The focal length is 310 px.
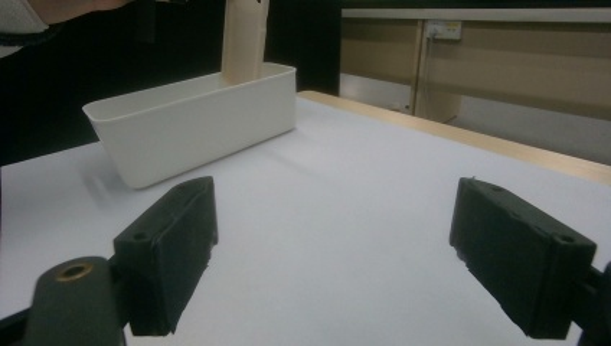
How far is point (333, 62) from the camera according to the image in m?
1.485

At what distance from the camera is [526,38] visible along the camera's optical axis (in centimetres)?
133.9

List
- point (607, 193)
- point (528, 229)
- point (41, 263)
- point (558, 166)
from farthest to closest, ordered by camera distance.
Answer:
point (558, 166) > point (607, 193) > point (41, 263) > point (528, 229)

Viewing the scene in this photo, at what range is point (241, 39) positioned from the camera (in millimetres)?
446

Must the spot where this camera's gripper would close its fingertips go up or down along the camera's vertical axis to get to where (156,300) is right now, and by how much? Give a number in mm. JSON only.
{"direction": "down", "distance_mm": 20}

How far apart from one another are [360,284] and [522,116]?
2429 mm

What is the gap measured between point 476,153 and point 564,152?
1715 mm

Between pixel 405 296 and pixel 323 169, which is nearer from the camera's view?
pixel 405 296

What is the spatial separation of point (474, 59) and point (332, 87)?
27.69 inches

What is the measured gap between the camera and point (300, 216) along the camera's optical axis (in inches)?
12.48

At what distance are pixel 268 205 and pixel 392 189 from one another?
13.8cm

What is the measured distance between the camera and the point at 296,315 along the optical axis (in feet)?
0.735

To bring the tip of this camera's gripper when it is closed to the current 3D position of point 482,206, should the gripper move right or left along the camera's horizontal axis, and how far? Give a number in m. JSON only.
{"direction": "right", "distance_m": 0.041}

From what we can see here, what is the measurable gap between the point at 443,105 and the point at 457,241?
212.8 cm

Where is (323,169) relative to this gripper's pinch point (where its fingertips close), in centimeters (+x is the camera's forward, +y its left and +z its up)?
(28.5, -1.4, 1.1)

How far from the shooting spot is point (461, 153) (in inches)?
16.11

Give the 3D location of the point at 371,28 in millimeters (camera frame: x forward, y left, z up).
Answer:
(1789, -378, 830)

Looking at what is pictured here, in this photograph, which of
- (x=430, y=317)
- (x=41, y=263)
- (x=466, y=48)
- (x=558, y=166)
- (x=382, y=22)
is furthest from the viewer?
(x=382, y=22)

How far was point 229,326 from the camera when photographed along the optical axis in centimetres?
21.9

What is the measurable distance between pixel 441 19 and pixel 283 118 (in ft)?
4.661

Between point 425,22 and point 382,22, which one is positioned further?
point 382,22

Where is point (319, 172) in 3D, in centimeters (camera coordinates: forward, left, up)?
(39.1, -1.8, 0.1)

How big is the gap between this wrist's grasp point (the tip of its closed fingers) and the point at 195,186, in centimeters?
4.7

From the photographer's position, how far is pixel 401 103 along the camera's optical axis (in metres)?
2.370

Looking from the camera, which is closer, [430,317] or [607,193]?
[430,317]

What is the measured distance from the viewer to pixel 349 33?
190.1cm

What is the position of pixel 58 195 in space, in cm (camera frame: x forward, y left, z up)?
(38.4, 30.5, -2.8)
